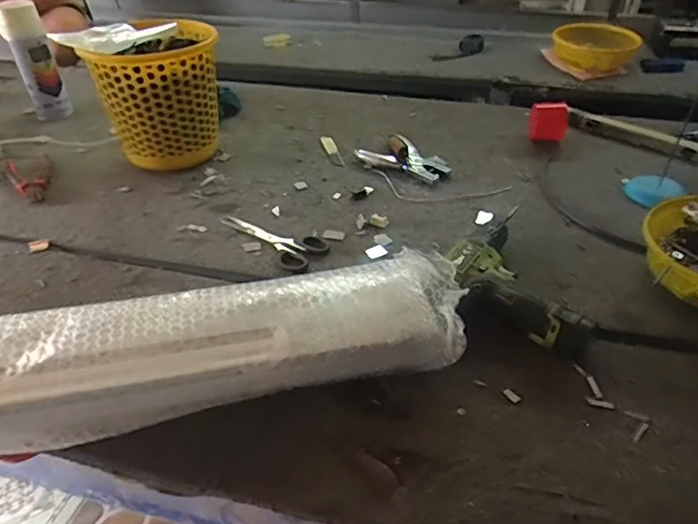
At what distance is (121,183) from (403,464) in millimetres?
631

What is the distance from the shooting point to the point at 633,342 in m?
0.576

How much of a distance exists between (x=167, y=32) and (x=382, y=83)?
2.797ft

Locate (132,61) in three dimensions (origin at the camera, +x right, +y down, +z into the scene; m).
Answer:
(-0.292, -0.271, 0.742)

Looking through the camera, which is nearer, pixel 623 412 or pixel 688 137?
pixel 623 412

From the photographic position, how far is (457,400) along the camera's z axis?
1.748 feet

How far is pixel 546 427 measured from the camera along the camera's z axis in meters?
0.505

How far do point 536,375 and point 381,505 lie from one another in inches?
8.24

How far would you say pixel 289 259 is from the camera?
0.695 meters

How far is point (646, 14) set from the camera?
1427 millimetres

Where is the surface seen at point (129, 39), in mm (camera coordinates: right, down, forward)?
(-309, -313, 773)

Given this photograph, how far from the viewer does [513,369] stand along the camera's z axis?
0.547 meters

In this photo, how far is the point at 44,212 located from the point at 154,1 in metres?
1.383

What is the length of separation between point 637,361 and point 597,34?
121.2cm

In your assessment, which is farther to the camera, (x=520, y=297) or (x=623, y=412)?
(x=520, y=297)

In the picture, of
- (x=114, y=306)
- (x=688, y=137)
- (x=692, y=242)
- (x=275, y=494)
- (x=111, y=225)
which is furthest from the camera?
(x=688, y=137)

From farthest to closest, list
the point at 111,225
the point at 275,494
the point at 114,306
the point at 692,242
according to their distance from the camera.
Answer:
the point at 111,225 → the point at 692,242 → the point at 114,306 → the point at 275,494

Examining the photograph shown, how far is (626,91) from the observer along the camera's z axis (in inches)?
56.44

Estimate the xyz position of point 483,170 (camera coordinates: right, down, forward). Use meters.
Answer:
(0.215, -0.146, 0.857)

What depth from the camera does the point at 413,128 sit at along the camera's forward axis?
1.012 metres

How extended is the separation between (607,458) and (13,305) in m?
0.672

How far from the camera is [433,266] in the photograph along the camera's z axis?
0.590 meters

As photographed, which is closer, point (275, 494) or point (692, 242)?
point (275, 494)
